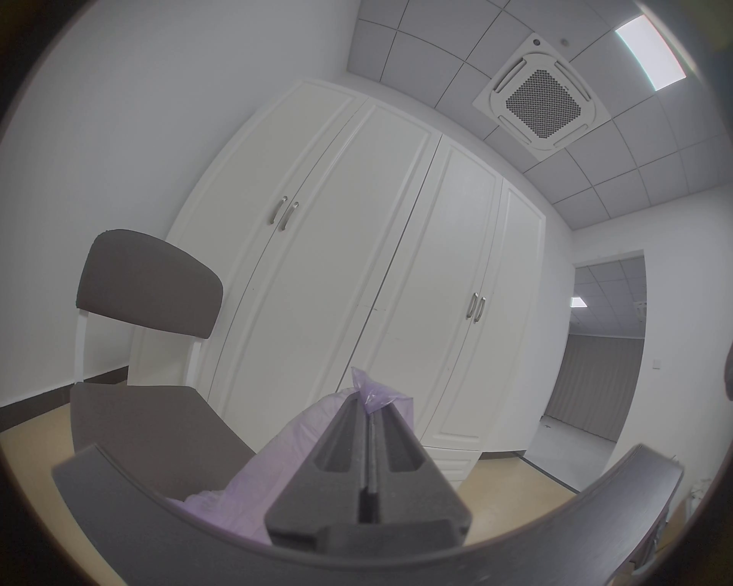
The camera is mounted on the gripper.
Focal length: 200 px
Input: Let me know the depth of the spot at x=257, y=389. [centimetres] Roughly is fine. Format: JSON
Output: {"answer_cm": 56}
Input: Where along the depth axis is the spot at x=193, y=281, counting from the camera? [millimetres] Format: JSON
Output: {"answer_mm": 418}
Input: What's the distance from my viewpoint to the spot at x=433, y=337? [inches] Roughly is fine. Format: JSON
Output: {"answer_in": 27}
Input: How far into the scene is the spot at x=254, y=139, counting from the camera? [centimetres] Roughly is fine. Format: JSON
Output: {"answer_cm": 59}
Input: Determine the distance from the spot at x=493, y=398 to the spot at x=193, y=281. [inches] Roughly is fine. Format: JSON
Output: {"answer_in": 47}
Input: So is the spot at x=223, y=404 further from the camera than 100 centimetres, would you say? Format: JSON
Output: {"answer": false}
